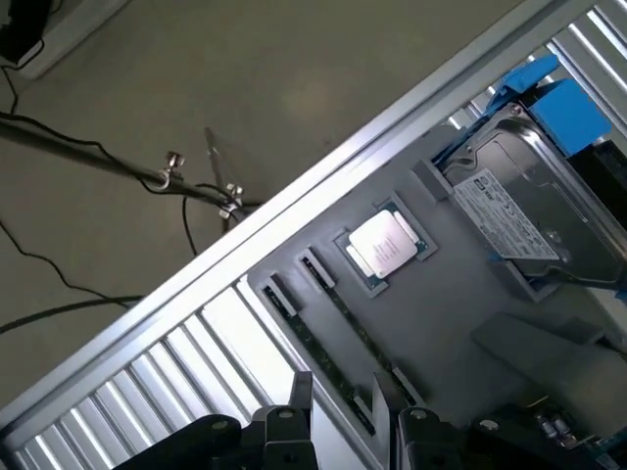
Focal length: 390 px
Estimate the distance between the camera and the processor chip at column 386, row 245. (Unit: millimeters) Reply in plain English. Looking through the camera, the processor chip at column 386, row 245 is about 291 millimeters away.
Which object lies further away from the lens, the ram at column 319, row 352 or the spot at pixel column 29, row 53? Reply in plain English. From the camera's viewpoint, the farther of the ram at column 319, row 352 and the spot at pixel column 29, row 53 is the spot at pixel column 29, row 53.
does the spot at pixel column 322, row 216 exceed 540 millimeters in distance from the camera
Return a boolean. false
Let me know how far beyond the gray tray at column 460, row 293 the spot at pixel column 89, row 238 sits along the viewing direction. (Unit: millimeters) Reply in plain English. From the camera, the spot at pixel column 89, row 238 is more distant than the gray tray at column 460, row 293 by 941 millimeters.
